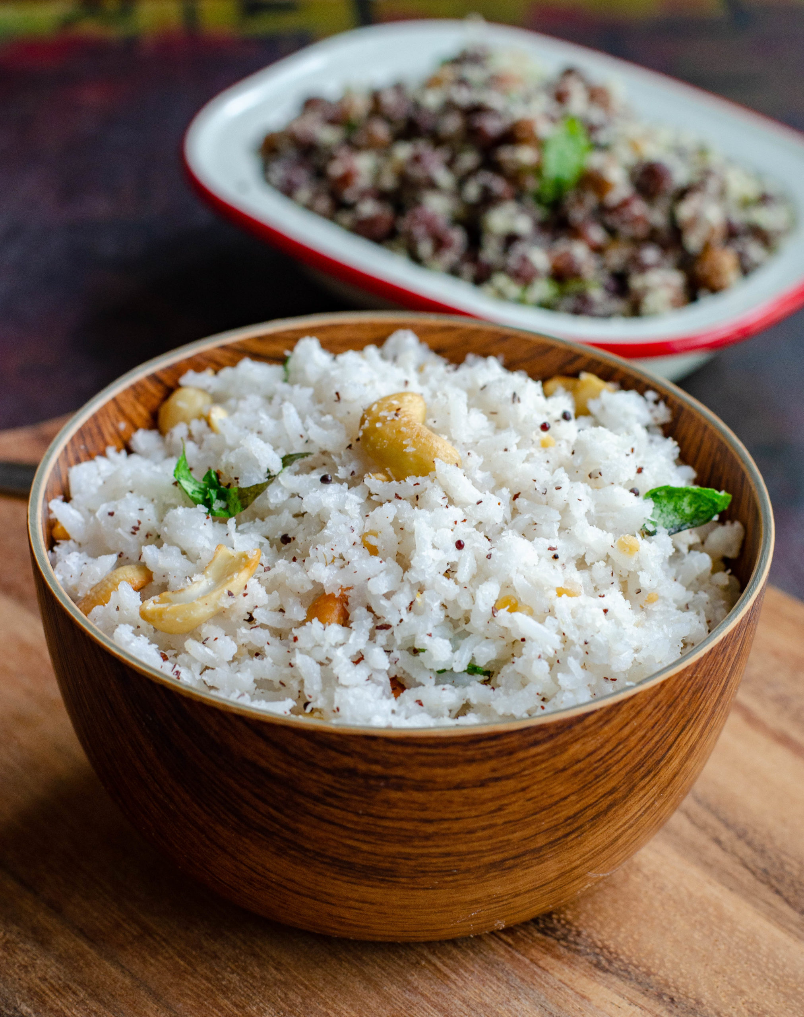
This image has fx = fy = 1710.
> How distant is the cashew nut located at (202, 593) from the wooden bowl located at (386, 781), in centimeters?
4.8
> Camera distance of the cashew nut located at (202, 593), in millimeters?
274
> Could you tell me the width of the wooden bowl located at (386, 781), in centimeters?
10.0
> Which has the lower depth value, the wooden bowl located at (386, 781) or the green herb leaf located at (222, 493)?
wooden bowl
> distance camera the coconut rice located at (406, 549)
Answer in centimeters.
27.7
